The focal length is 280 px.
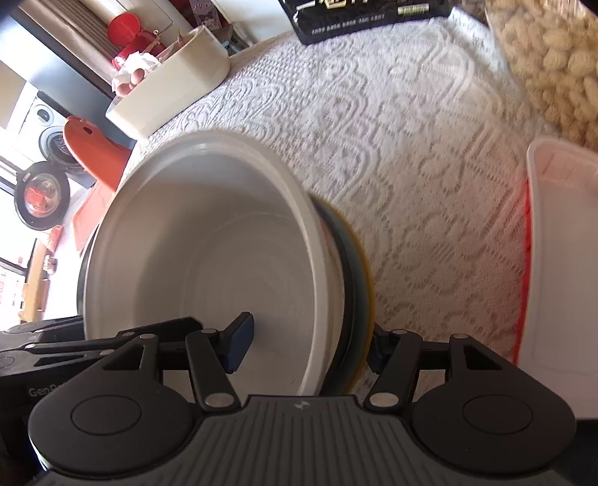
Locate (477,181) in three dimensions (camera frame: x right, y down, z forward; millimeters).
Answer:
(134, -54, 178)

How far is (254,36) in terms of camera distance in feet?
4.13

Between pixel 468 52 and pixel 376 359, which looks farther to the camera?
pixel 468 52

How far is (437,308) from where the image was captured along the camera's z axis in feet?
0.54

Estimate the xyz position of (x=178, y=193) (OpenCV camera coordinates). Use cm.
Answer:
(-6.0, -2.9, 12.5)

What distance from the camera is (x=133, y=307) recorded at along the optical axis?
13.6 cm

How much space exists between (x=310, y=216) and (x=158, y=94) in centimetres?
46.2

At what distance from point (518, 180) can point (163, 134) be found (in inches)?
20.49

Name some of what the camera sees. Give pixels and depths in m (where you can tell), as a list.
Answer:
- plate [359, 269]
- white bowl [209, 239]: 0.147 m

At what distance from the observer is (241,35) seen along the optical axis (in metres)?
1.23

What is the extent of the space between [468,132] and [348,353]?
0.697 feet

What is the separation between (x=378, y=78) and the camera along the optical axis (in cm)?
25.8

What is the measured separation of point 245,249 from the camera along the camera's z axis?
0.14 metres

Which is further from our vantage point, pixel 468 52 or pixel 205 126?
pixel 205 126

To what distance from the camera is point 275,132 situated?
291 mm

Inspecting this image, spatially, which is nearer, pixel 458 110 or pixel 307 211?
pixel 307 211

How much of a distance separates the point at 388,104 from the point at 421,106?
3.3 centimetres

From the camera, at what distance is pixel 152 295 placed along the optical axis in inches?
5.62
